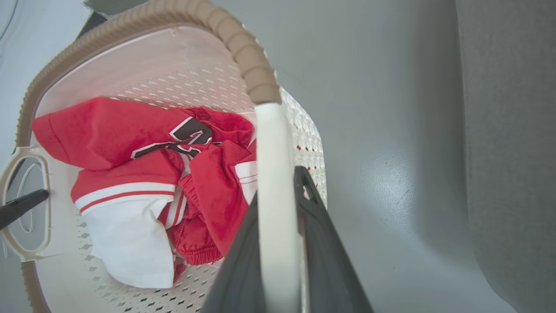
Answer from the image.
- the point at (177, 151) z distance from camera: 20 centimeters
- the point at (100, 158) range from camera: 18 centimeters
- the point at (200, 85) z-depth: 17 centimeters
